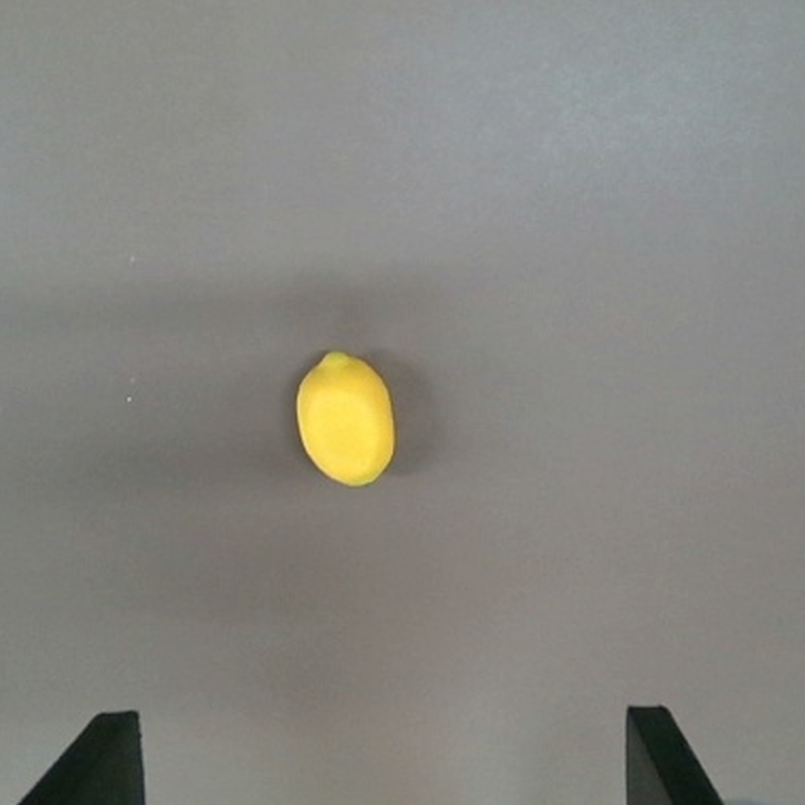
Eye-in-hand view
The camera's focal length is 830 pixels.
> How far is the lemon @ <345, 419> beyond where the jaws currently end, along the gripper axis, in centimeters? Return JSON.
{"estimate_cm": 36.4}
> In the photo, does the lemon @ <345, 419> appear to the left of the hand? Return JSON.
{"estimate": true}
